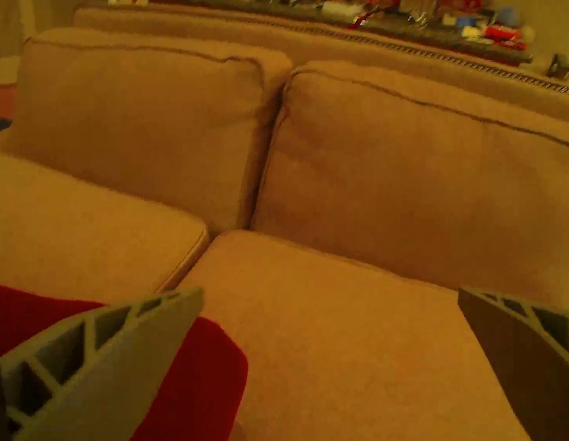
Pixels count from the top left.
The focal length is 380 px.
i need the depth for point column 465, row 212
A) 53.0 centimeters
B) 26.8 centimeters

A

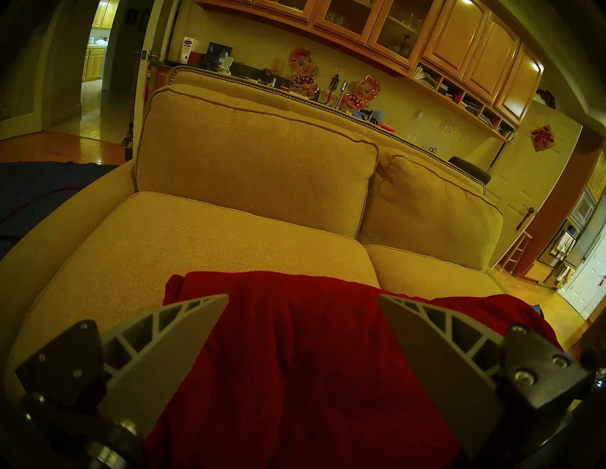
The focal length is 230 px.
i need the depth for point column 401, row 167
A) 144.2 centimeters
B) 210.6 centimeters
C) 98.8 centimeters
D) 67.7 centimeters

D

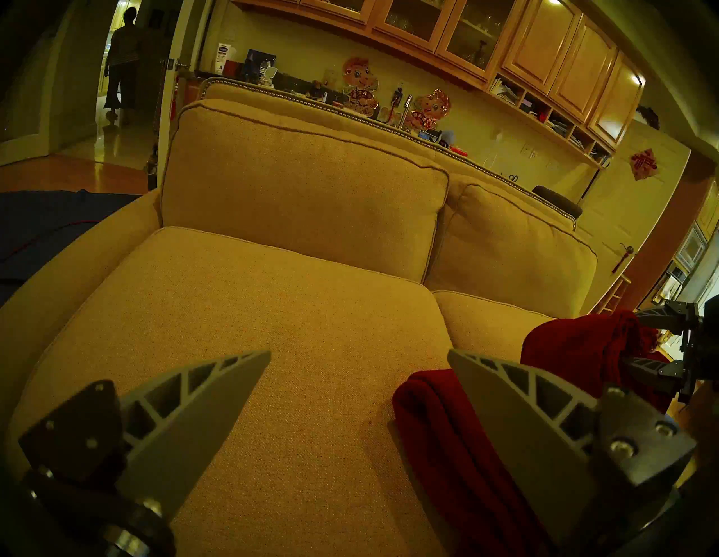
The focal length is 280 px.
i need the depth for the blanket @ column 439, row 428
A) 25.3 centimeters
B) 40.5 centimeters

A

